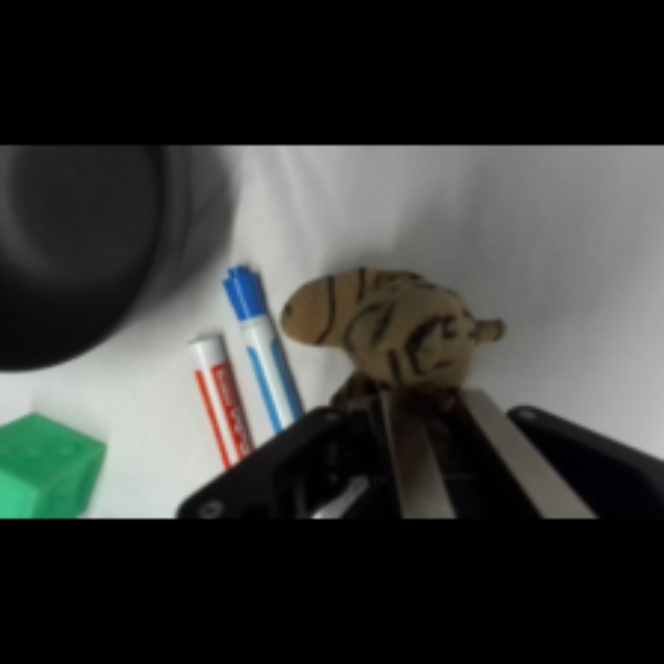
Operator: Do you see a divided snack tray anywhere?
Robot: nope
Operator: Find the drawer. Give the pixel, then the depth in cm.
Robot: The camera can't see the drawer from here.
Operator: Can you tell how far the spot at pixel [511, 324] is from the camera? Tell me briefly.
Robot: Relative to the camera, the spot at pixel [511, 324] sits at a depth of 19.3 cm.
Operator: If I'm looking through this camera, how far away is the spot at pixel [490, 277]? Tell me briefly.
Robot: The camera is separated from the spot at pixel [490, 277] by 19.0 cm.
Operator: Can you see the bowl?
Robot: yep
